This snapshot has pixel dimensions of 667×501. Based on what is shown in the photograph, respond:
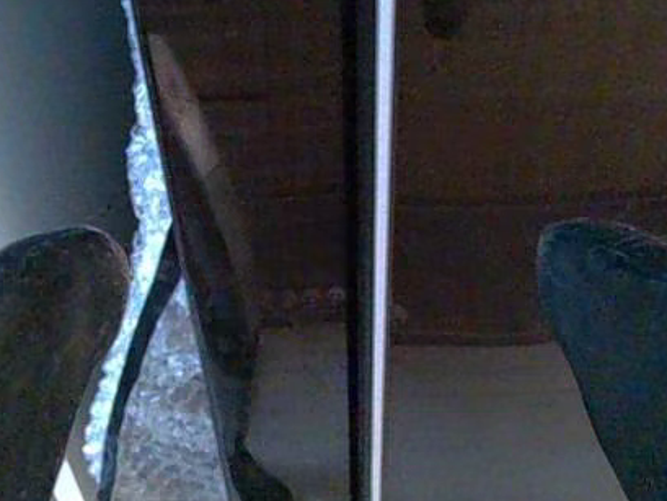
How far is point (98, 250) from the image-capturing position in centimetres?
9.1

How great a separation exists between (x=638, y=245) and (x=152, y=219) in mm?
197

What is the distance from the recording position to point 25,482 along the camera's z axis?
7.0cm

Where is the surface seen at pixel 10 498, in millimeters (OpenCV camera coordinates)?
(-33, 25, 67)

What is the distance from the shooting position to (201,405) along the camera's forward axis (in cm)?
30.1

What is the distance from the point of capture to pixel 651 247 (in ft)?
0.265

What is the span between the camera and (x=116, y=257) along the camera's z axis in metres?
0.100

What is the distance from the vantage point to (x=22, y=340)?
7.1 cm

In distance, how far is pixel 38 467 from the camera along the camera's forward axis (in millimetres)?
72

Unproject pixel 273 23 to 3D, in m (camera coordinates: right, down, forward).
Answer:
(-0.013, -0.049, 0.139)

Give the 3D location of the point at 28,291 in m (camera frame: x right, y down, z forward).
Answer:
(-0.034, 0.005, 0.073)

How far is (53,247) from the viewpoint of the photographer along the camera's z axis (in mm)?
80

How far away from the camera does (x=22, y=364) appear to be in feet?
0.231

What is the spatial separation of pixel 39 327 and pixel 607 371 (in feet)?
0.225
